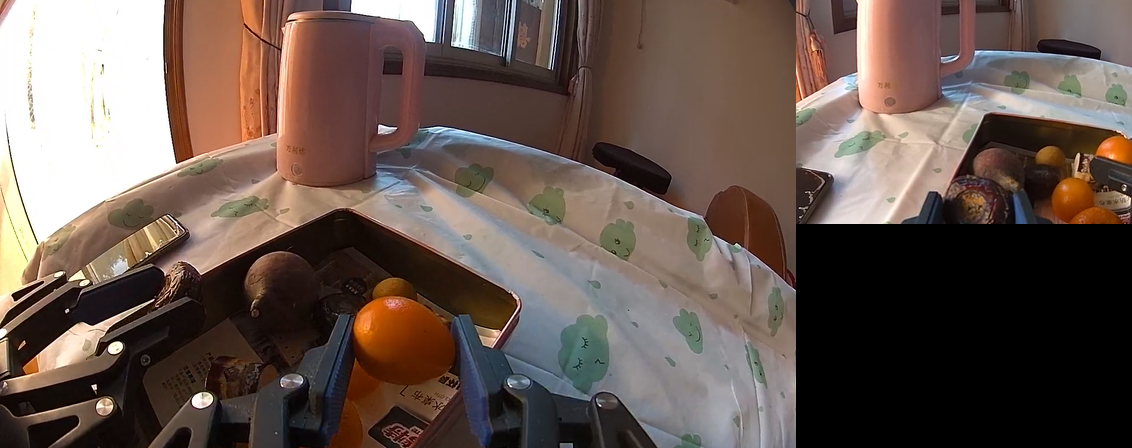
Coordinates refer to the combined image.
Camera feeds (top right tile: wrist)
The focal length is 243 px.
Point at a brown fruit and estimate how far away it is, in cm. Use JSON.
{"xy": [997, 168], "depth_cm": 16.9}
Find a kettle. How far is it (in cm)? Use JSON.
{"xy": [908, 40], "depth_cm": 30.9}
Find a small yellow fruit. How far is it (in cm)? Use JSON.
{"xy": [1050, 156], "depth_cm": 22.1}
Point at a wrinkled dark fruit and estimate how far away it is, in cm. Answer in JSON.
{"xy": [977, 213], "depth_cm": 11.1}
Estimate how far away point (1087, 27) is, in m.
2.127
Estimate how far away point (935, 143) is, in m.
0.275
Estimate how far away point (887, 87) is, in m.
0.326
